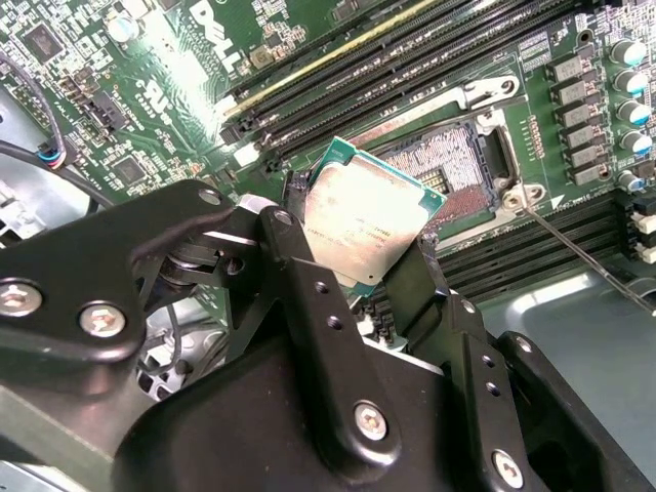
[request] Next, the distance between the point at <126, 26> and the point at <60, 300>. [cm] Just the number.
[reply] 13.2
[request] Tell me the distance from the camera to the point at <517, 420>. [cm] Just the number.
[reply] 8.3
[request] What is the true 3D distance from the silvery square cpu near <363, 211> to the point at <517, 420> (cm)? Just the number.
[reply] 8.1
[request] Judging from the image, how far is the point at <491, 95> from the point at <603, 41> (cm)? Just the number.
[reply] 4.6
